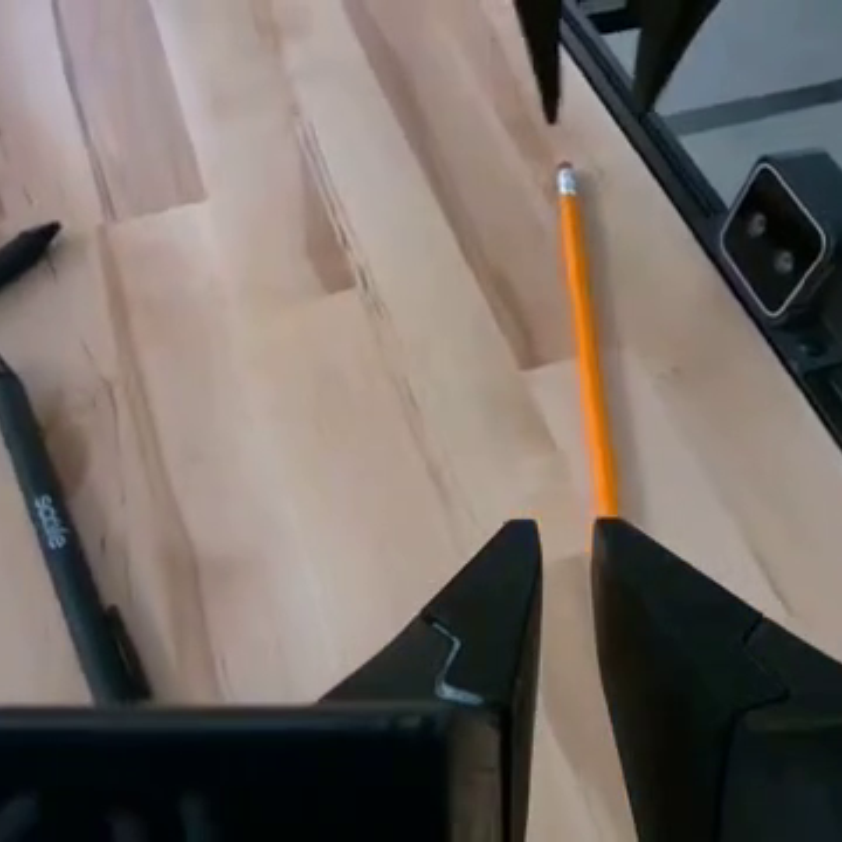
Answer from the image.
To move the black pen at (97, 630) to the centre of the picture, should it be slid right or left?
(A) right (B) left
A
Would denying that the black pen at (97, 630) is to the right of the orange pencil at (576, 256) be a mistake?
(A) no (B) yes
A
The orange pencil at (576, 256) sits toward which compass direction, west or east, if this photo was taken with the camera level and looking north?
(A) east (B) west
A
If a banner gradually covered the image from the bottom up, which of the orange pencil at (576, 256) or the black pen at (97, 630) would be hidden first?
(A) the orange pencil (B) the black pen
B
